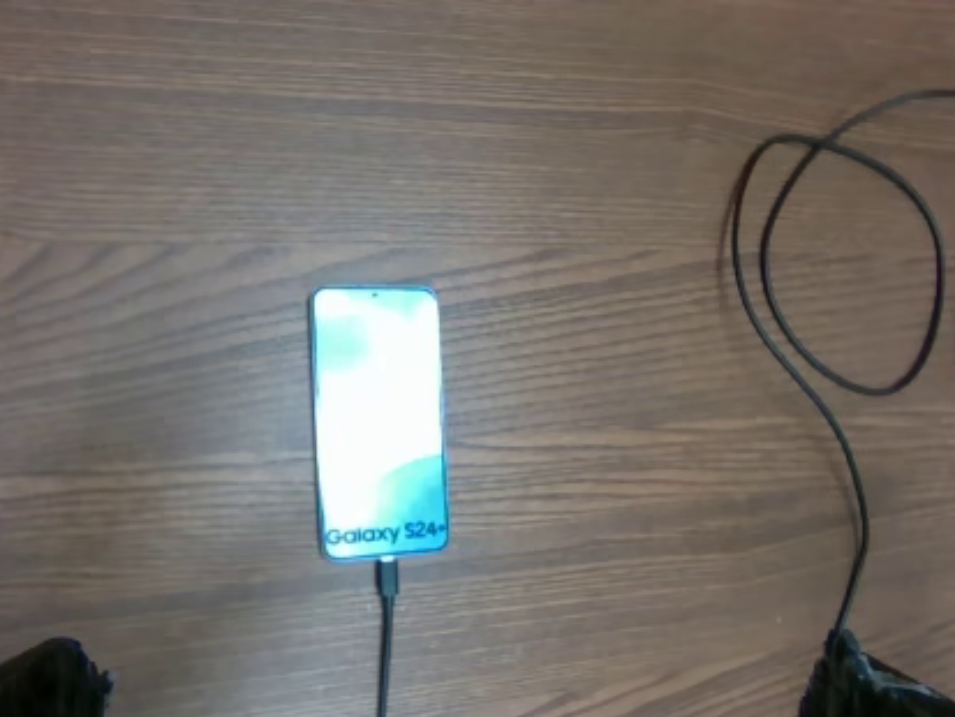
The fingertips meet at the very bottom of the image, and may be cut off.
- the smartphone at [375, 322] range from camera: 446 mm
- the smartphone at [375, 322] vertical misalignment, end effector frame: down 73 mm
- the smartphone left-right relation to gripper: left
